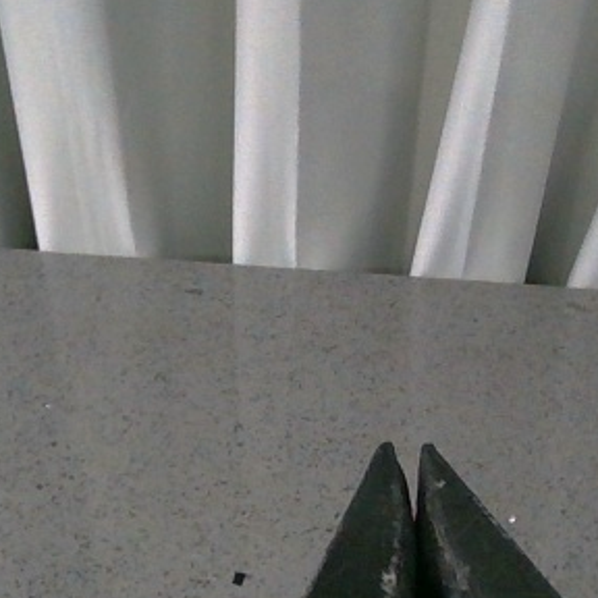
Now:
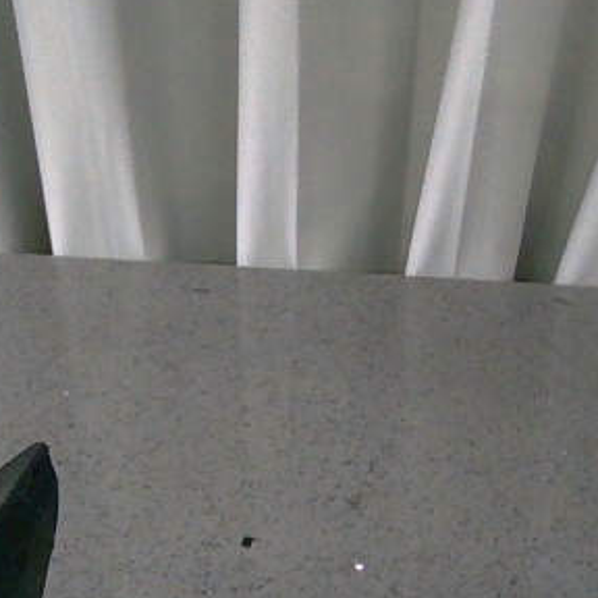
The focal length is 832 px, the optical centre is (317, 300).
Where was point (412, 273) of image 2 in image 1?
[418, 273]
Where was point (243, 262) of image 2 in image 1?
[240, 260]
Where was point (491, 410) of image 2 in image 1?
[500, 429]
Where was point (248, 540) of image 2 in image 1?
[239, 577]
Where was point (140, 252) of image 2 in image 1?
[130, 248]
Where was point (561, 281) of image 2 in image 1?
[576, 284]
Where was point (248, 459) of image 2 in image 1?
[241, 484]
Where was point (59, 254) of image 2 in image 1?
[45, 249]
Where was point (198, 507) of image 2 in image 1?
[186, 539]
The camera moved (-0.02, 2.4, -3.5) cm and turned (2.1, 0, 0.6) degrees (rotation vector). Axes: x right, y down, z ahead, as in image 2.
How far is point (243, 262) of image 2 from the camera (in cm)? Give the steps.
Same point in image 1: (240, 260)
Lens distortion: small
Corrected for the turn = (240, 260) rotated by (-2.1, 0, -0.6) degrees = (240, 291)
Shift in y = 291 - 262 = 29 px
Pixels from centre = 291 - 300 = -9 px
Depth = (focal length × move down - pixels from centre × move ahead) / shift = (832 × 2.4 - (-9) × (-3.5)) / 29 = (1996.8 - 31.5) / 29 = 1965.3 / 29 = 67.8 cm
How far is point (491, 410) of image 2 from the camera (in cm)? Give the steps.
Same point in image 1: (500, 429)
Lens distortion: small
Corrected for the turn = (500, 429) rotated by (-2.1, 0, -0.6) degrees = (503, 458)
Shift in y = 458 - 410 = 48 px
Pixels from centre = 458 - 300 = 158 px
Depth = (focal length × move down - pixels from centre × move ahead) / shift = (832 × 2.4 - 158 × (-3.5)) / 48 = (1996.8 - (-553)) / 48 = 2549.8 / 48 = 53.1 cm
